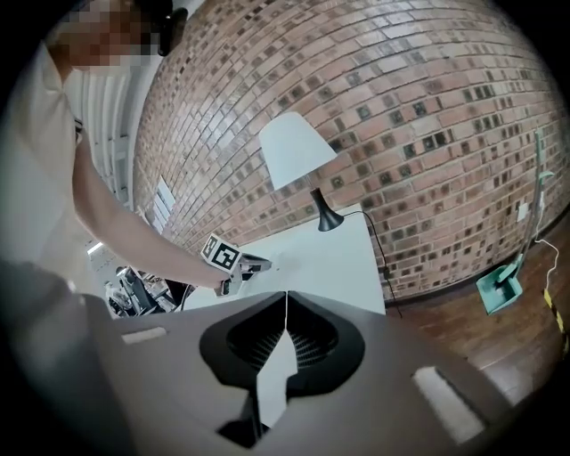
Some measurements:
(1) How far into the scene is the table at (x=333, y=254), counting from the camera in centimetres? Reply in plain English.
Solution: Approximately 30.8 cm.
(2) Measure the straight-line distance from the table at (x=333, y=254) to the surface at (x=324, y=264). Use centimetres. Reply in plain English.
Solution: Roughly 3.7 cm.
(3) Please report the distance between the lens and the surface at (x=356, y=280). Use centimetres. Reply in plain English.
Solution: Somewhere near 20.8 cm.
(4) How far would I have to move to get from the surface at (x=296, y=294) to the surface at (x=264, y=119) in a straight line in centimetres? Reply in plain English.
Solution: They're about 60.0 cm apart.
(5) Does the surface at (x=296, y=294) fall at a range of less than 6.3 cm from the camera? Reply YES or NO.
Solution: NO
